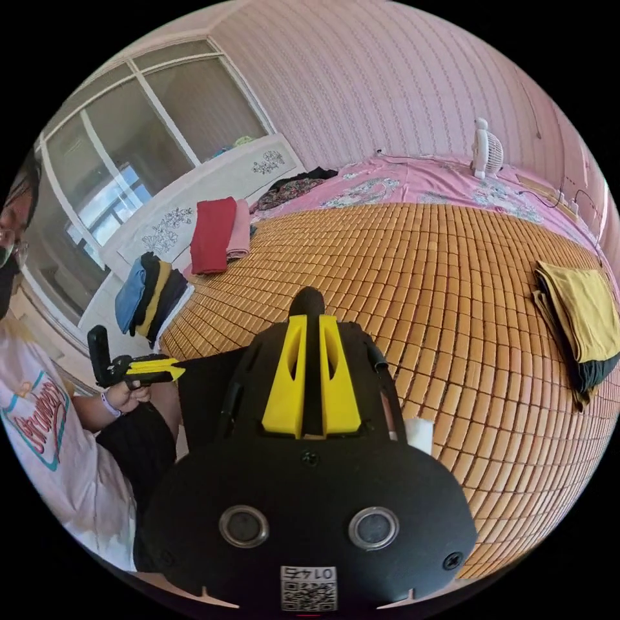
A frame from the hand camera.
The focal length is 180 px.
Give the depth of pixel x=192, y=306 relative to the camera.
23.5 inches
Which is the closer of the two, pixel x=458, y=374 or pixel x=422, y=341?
pixel x=458, y=374
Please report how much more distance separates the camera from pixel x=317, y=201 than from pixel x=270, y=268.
9.8 inches
